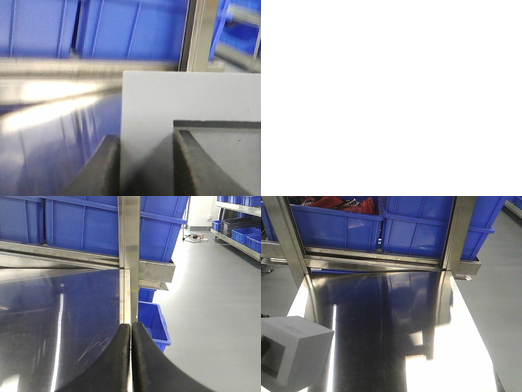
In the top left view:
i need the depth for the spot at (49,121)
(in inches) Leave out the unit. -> 22.7
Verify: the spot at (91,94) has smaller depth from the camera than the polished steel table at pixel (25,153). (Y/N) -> N
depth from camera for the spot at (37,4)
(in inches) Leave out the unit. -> 24.9
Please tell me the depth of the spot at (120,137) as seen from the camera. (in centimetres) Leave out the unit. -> 11.6
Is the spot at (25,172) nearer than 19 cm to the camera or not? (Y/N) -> N
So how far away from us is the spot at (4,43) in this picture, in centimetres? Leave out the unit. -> 63.9
